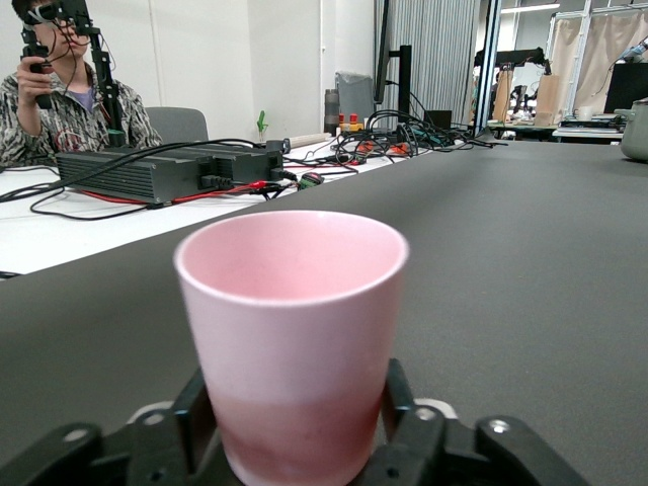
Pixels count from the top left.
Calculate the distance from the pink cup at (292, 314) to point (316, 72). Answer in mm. Estimated: 2732 mm.
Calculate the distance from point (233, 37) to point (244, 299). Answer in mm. Estimated: 2936 mm.
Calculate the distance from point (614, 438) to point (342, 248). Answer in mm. Estimated: 131 mm.
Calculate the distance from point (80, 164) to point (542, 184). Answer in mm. Estimated: 748 mm.
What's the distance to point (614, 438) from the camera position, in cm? Roughly 15.4 cm from the viewpoint.
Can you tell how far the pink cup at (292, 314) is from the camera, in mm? About 92 mm.
